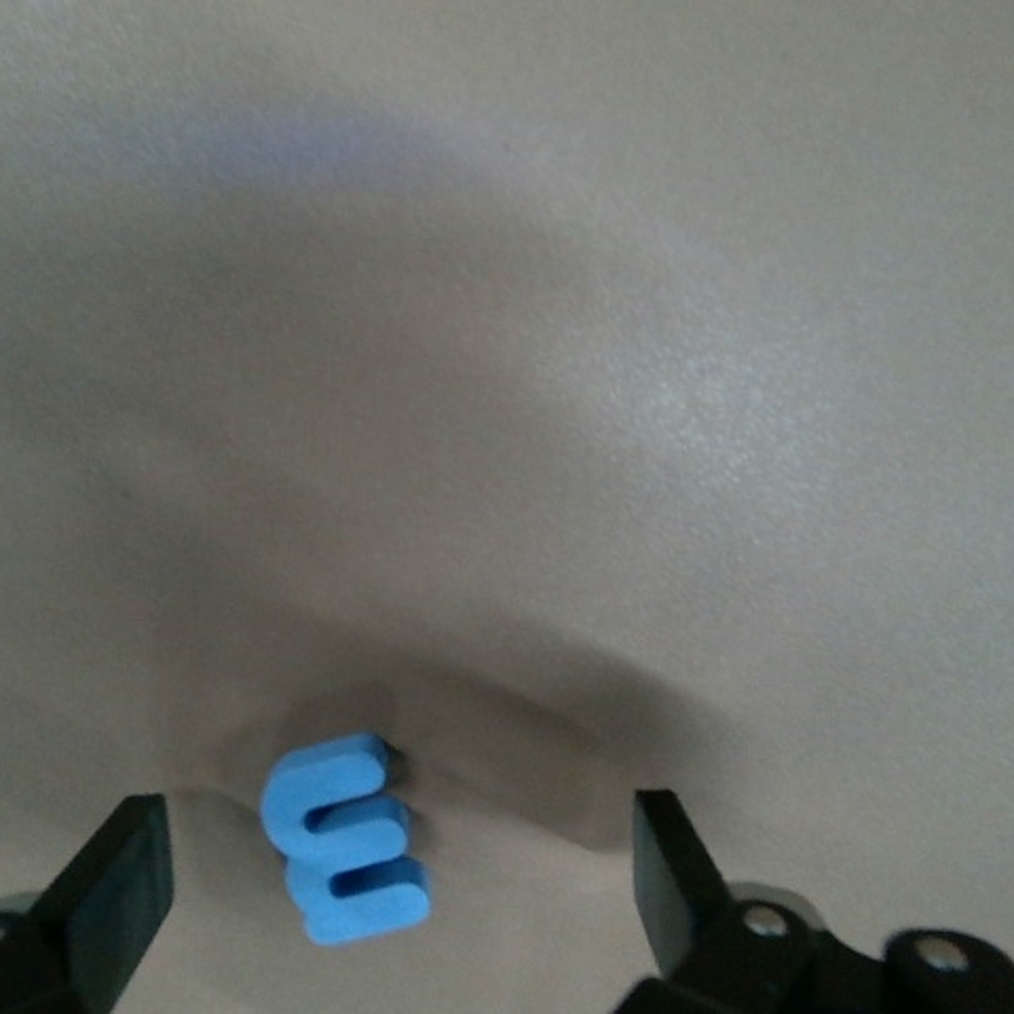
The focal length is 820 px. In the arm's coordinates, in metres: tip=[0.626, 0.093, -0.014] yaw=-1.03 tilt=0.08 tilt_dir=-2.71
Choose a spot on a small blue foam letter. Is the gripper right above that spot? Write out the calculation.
Small blue foam letter: pixel (345, 841)
Going straight down, the gripper lands at: (403, 808)
Gap right in the picture ≈ -0.009 m
Gap up in the picture ≈ 0.005 m (measured in the arm's xy plane; from this camera angle, the point appears below the landing spot)
Picture right, in the arm's axes = (cos(yaw), sin(yaw)) = (cos(-1.03), sin(-1.03)) = (0.515, -0.857)
Picture up, in the arm's axes = (-sin(yaw), cos(yaw)) = (0.857, 0.515)
Move = gap right × picture right + gap up × picture up = -0.009 × (0.515, -0.857) + 0.005 × (0.857, 0.515) = (0.000, 0.010) m
Target = tip + move = (0.626, 0.093) + (0.000, 0.010) = (0.626, 0.103) m
Length of the move = √(0.000² + 0.010²) = 0.010 m
Lined up (within 0.02 m)? 0.010 < 0.02, so yes
